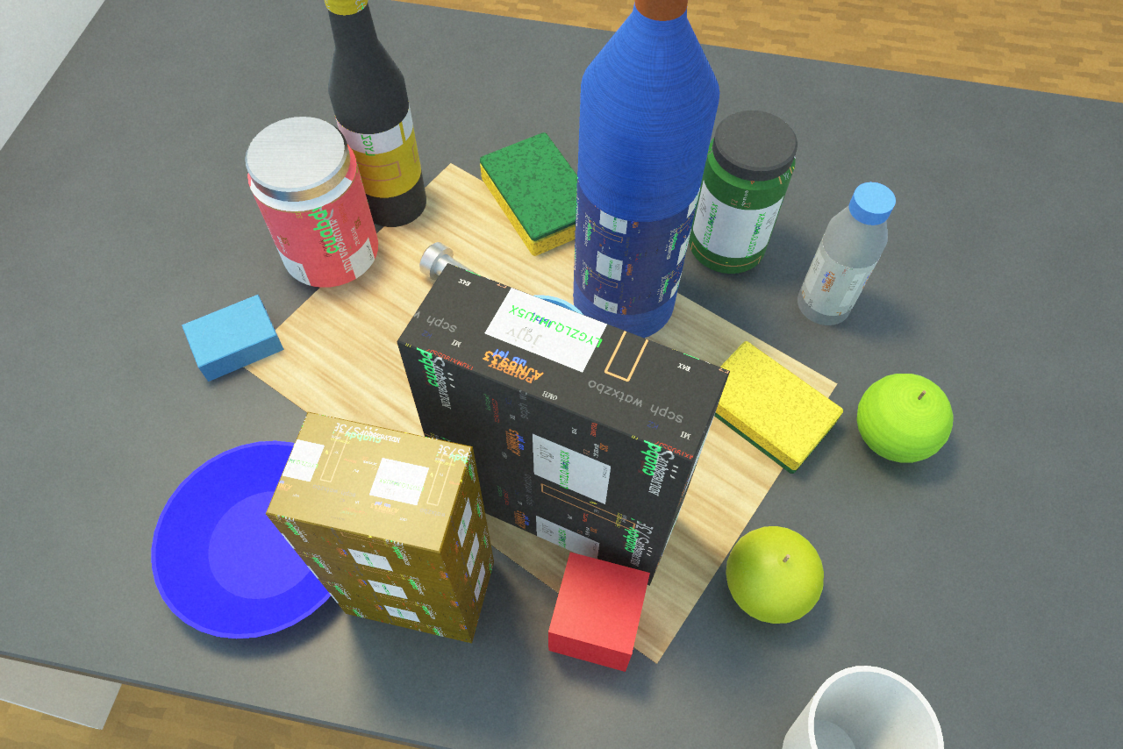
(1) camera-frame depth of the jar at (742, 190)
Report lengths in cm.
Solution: 67.1
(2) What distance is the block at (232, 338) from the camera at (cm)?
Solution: 70.2
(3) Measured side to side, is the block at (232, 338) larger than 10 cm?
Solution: no
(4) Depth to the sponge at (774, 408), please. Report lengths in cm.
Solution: 67.5
